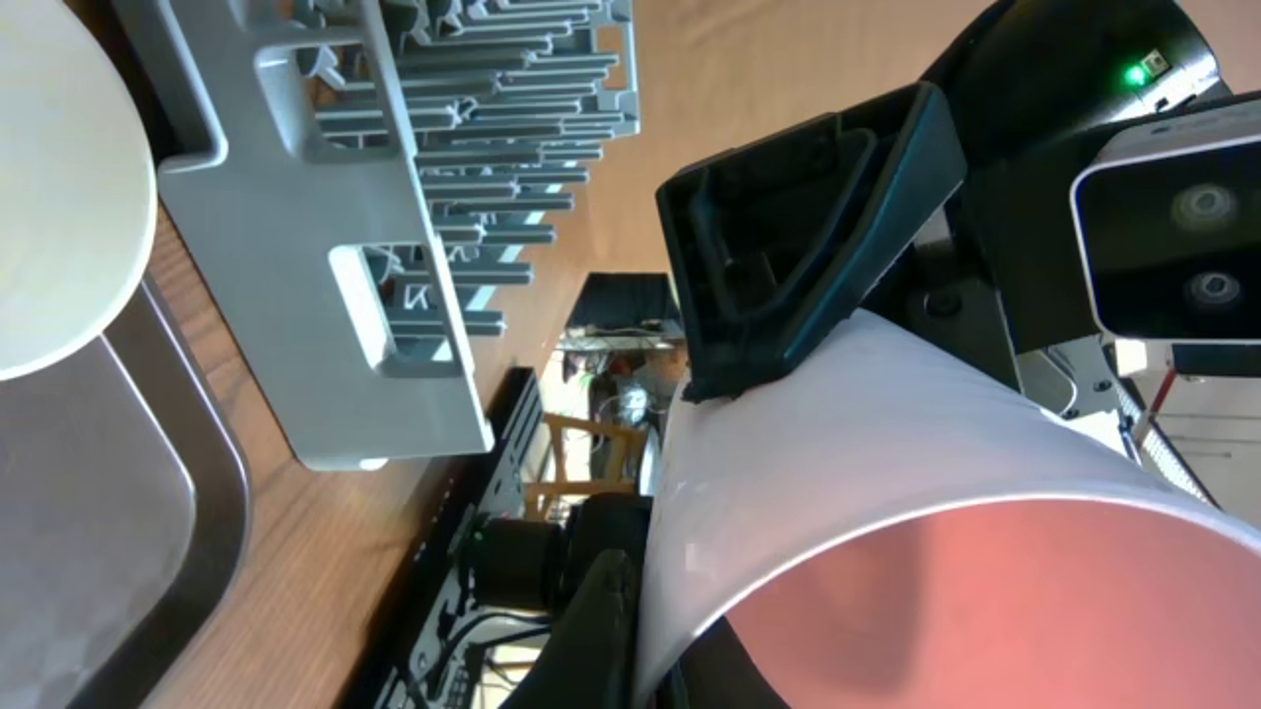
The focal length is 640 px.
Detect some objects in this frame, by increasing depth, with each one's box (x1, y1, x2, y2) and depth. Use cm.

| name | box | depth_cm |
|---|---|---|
| white plate | [0, 0, 158, 380] | 12.4 |
| gray metal tray | [0, 280, 248, 709] | 22.3 |
| gray dish rack | [114, 0, 638, 471] | 22.7 |

